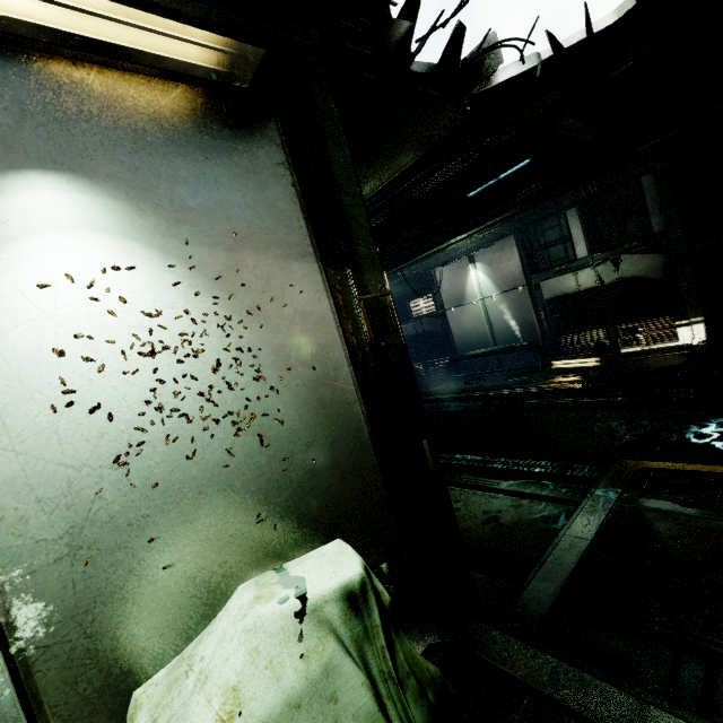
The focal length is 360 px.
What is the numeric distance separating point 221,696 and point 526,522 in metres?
3.87

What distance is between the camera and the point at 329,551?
1.27 meters

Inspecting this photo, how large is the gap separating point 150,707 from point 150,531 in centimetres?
54

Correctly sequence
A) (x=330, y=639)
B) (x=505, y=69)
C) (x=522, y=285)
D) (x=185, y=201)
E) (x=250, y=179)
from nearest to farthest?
(x=330, y=639) → (x=185, y=201) → (x=250, y=179) → (x=505, y=69) → (x=522, y=285)

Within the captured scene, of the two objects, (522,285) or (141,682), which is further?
(522,285)

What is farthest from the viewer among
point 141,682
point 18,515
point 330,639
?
point 141,682

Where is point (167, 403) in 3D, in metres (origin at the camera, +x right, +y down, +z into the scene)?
(-0.80, 0.17, 1.49)

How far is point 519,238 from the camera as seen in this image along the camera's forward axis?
38.3 feet

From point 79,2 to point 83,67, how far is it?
25 cm

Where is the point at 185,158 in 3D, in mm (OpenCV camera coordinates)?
(-815, -941, 1677)

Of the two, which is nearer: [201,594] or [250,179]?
[201,594]

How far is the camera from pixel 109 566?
1305mm

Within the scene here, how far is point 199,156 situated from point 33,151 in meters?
0.62

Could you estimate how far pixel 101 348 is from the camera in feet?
4.52

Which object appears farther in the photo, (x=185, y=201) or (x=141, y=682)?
(x=185, y=201)

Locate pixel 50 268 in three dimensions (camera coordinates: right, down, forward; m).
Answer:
(-1.14, -0.34, 1.32)

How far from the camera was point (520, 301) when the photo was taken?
12164 mm

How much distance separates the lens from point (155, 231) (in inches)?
61.2

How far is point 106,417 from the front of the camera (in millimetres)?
1360

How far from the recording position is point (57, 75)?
141cm

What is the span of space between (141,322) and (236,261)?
0.52 metres

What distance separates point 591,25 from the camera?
3201 millimetres

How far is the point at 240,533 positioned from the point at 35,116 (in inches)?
71.9
